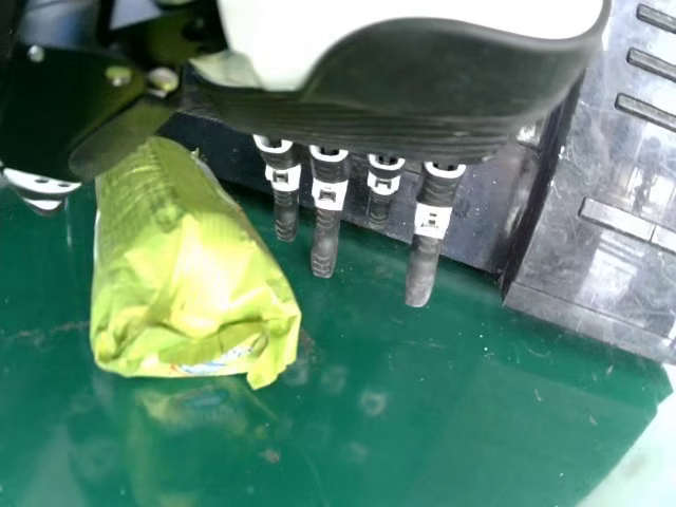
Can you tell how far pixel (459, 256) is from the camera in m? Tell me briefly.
Looks like 0.205 meters.
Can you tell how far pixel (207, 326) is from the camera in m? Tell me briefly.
Looks like 0.090 meters.
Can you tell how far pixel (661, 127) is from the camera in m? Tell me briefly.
Looks like 0.117 meters.
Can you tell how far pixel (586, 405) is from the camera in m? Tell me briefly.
Looks like 0.128 meters.
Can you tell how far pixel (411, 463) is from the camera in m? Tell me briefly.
Looks like 0.095 meters.
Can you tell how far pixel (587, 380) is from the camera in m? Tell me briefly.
Looks like 0.143 meters.
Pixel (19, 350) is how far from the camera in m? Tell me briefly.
Close to 0.087 meters.
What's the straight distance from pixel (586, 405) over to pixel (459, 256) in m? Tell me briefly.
Straight line: 0.102 meters.
